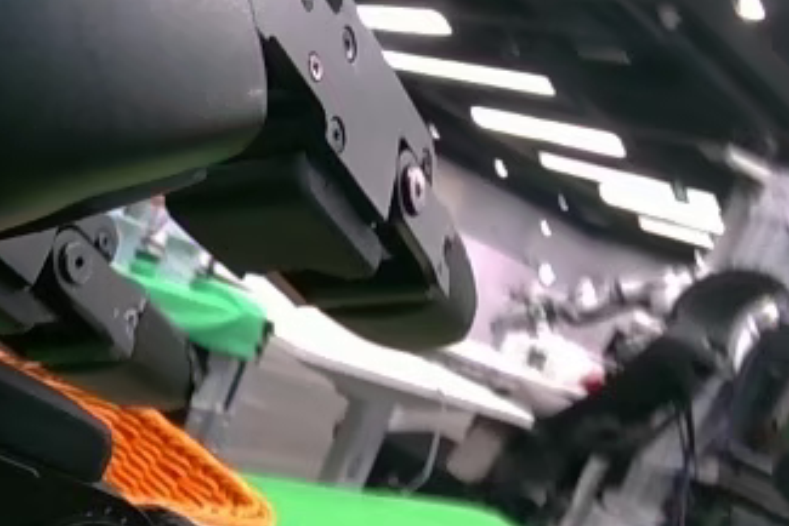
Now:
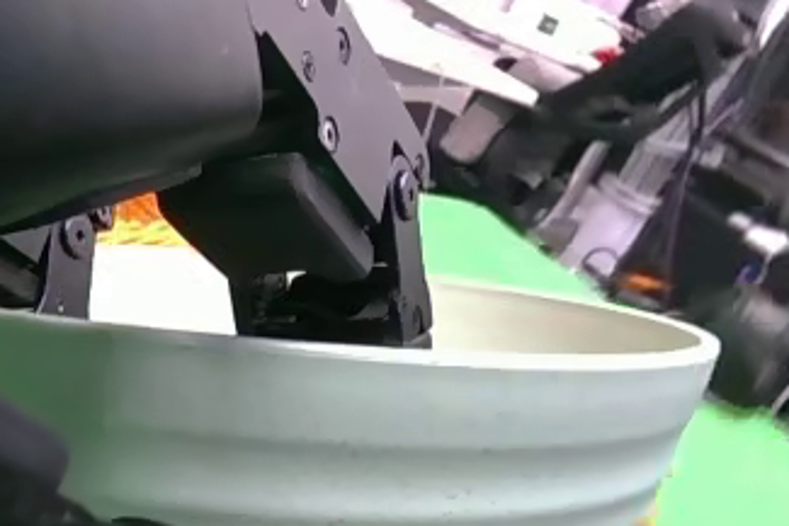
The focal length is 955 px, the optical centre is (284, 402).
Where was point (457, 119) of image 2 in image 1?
[460, 446]
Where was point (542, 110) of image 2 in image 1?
[539, 433]
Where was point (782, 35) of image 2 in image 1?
[754, 361]
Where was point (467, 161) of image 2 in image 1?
[472, 482]
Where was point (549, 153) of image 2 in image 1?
[551, 473]
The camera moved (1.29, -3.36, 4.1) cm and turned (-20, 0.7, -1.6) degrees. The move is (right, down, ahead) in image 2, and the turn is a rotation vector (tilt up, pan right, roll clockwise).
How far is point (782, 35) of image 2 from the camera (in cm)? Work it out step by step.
Same point in image 1: (754, 361)
Lens distortion: too large to triangulate
Estimated depth ≈ 321.4 cm
